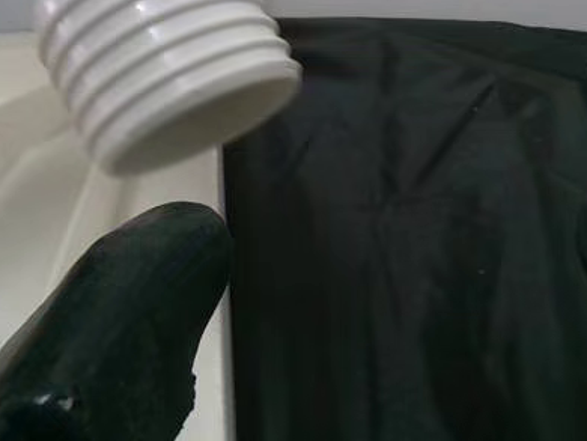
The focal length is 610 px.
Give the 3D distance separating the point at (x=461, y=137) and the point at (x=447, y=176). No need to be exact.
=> 5 centimeters
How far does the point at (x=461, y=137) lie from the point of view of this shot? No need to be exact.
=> 31 centimeters
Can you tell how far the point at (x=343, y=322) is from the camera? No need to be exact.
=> 20 centimeters
